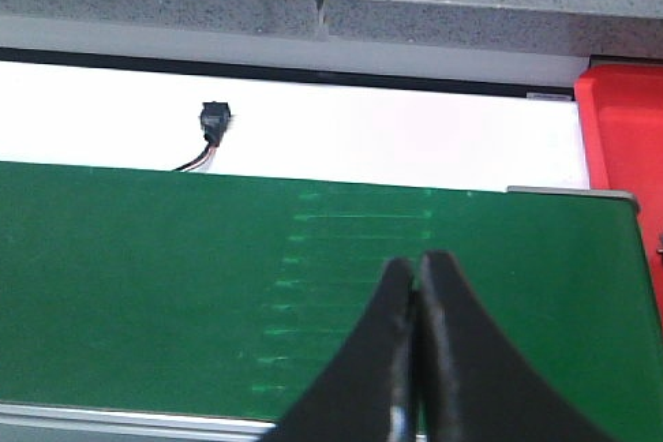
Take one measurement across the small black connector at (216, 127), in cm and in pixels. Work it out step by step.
Real span ≈ 3.7 cm
Endpoints: (216, 102), (216, 146)
Span in pixels = 146 − 102 = 44 px
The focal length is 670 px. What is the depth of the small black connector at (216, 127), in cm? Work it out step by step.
Depth = focal length × real span / span in pixels = 670 × 3.7 / 44 = 56.3 cm
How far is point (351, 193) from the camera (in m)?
0.403
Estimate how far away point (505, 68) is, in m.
0.569
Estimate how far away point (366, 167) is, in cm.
51.5
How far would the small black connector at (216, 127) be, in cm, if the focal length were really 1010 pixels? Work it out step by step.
Depth = focal length × real span / span in pixels = 1010 × 3.7 / 44 = 84.9 cm
